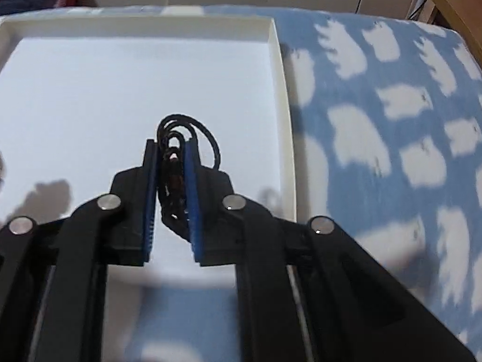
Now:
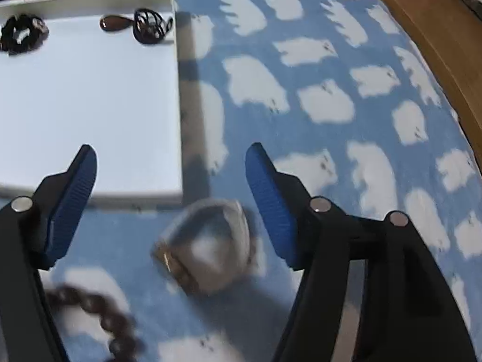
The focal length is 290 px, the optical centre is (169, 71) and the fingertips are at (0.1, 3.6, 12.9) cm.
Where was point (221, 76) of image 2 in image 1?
[327, 130]
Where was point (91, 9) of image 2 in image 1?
[172, 30]
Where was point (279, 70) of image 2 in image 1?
[383, 124]
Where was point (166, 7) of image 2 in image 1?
[262, 37]
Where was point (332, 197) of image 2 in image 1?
[418, 265]
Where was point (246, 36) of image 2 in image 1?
[349, 80]
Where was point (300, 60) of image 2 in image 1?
[401, 112]
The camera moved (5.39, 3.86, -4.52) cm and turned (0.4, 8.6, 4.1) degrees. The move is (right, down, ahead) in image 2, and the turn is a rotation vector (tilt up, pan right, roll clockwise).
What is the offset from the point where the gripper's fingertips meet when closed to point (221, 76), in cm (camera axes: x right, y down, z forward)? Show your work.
Match in image 1: (327, 130)
Lens distortion: too large to triangulate
Estimated depth: about 28.6 cm
Right of the camera: about 5.3 cm
Down from the camera: about 0.5 cm
From the fingertips = (right, down, depth) - fingertips = (5.3, 0.5, 28.6) - (0.1, 3.6, 12.9) = (5.2, -3.1, 15.7) cm
Between the fingers? no
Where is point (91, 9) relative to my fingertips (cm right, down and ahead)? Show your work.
Match in image 1: (172, 30)
Lens distortion: too large to triangulate
Estimated depth: about 34.7 cm
Right of the camera: about -9.7 cm
Down from the camera: about -7.7 cm
From the fingertips = (right, down, depth) - fingertips = (-9.7, -7.7, 34.7) - (0.1, 3.6, 12.9) = (-9.8, -11.3, 21.8) cm
Between the fingers? no
